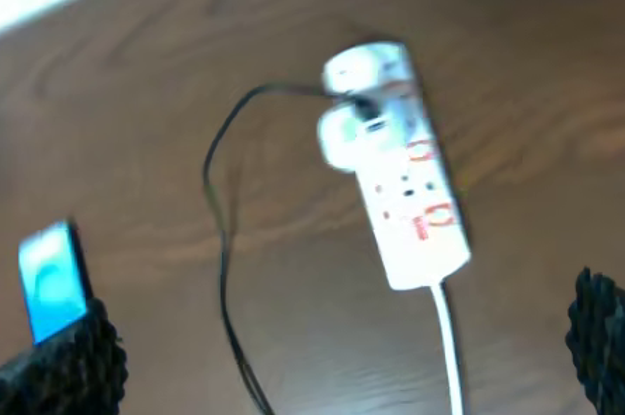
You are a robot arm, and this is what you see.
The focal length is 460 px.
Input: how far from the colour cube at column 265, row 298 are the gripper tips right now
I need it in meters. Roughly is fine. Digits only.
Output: not in frame
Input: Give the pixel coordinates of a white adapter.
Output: column 354, row 126
